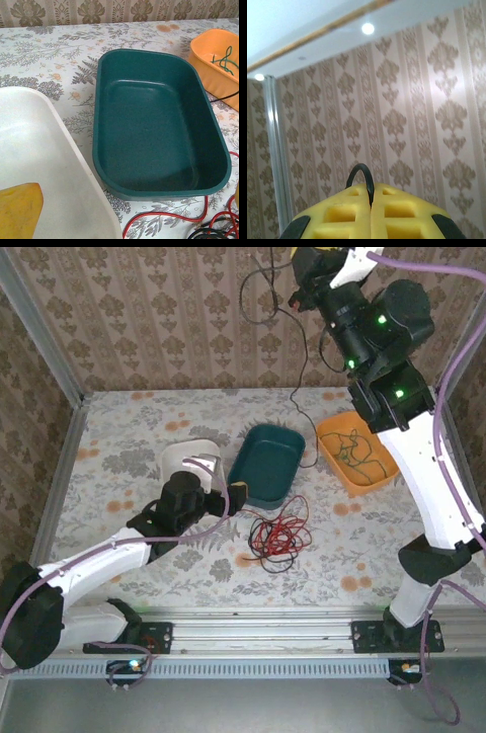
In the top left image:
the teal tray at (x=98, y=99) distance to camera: 25 centimeters
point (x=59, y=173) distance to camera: 25 centimeters
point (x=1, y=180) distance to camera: 24 centimeters
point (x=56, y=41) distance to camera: 43 centimeters
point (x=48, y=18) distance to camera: 46 centimeters
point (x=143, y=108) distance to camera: 34 centimeters
